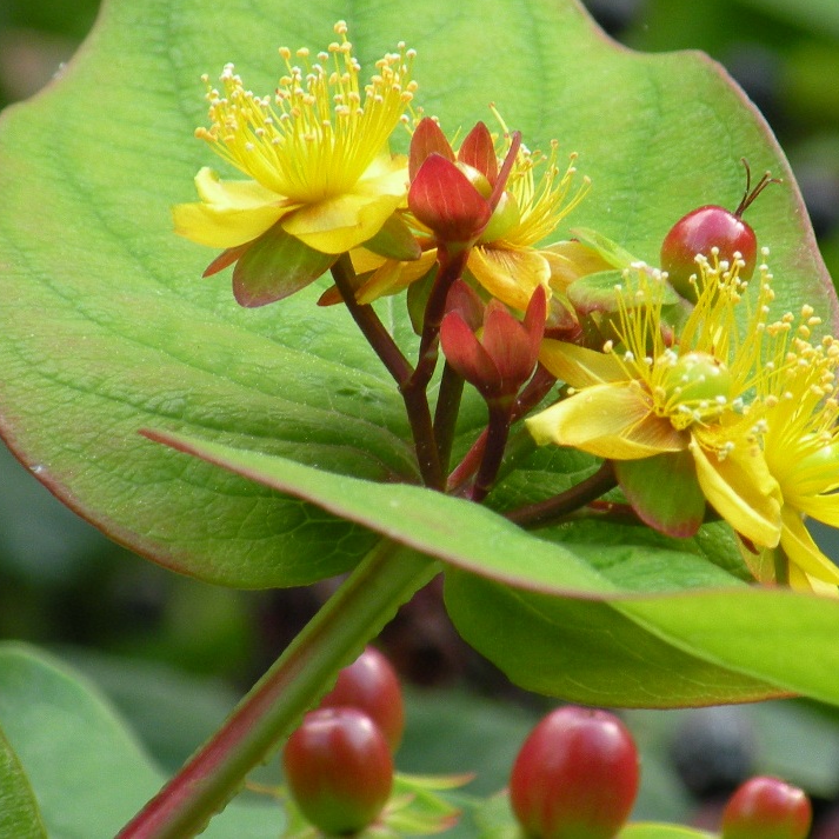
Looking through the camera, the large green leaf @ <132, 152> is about twenty-one centimetres away.
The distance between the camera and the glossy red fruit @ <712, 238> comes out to nineteen centimetres.
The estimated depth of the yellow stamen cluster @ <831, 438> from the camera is nineteen centimetres.
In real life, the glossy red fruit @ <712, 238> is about one centimetre long.
